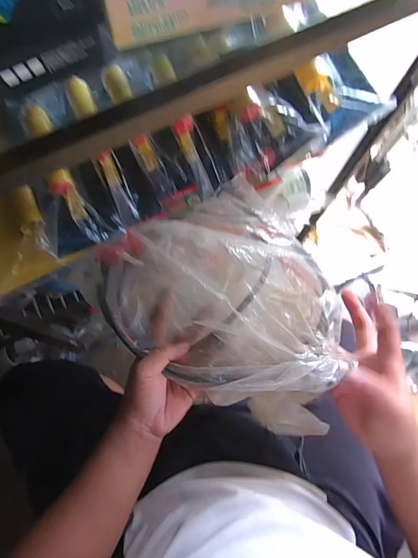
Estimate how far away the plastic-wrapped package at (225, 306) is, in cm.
43.4
